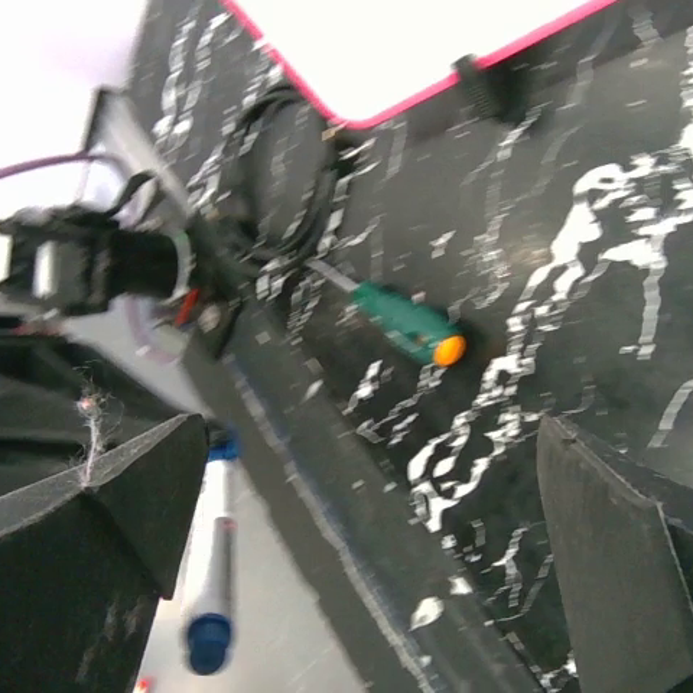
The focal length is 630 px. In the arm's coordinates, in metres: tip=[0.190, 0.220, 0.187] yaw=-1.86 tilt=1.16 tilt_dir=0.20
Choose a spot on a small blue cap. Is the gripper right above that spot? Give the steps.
Small blue cap: at (210, 635)
Where the gripper would land: (668, 411)
Gap right in the image ≈ -0.009 m
Gap up in the image ≈ -0.042 m
Image right, in the arm's axes = (cos(yaw), sin(yaw)) = (cos(-1.86), sin(-1.86)) = (-0.285, -0.958)
Image up, in the arm's axes = (-sin(yaw), cos(yaw)) = (0.958, -0.285)
Move = gap right × image right + gap up × image up = -0.009 × (-0.285, -0.958) + (-0.042) × (0.958, -0.285) = (-0.038, 0.021) m
New position = tip + move = (0.190, 0.220) + (-0.038, 0.021) = (0.152, 0.241) m
Distance to move = √((-0.038)² + 0.021²) = 0.043 m
Lined up (within 0.02 m)? 0.043 ≥ 0.02, so no
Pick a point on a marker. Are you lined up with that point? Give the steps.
Marker: at (210, 578)
Where the gripper would land: (668, 411)
Gap right in the image ≈ -0.025 m
Gap up in the image ≈ -0.036 m
Image right, in the arm's axes = (cos(yaw), sin(yaw)) = (cos(-1.86), sin(-1.86)) = (-0.285, -0.958)
Image up, in the arm's axes = (-sin(yaw), cos(yaw)) = (0.958, -0.285)
Move = gap right × image right + gap up × image up = -0.025 × (-0.285, -0.958) + (-0.036) × (0.958, -0.285) = (-0.027, 0.034) m
New position = tip + move = (0.190, 0.220) + (-0.027, 0.034) = (0.163, 0.254) m
Distance to move = √((-0.027)² + 0.034²) = 0.043 m
Lined up (within 0.02 m)? 0.043 ≥ 0.02, so no
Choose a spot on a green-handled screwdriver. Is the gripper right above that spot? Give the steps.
Green-handled screwdriver: at (415, 325)
Where the gripper would land: (668, 411)
Gap right in the image ≈ -0.123 m
Gap up in the image ≈ 0.045 m
Image right, in the arm's axes = (cos(yaw), sin(yaw)) = (cos(-1.86), sin(-1.86)) = (-0.285, -0.958)
Image up, in the arm's axes = (-sin(yaw), cos(yaw)) = (0.958, -0.285)
Move = gap right × image right + gap up × image up = -0.123 × (-0.285, -0.958) + 0.045 × (0.958, -0.285) = (0.078, 0.105) m
New position = tip + move = (0.190, 0.220) + (0.078, 0.105) = (0.268, 0.325) m
Distance to move = √(0.078² + 0.105²) = 0.131 m
Lined up (within 0.02 m)? 0.131 ≥ 0.02, so no
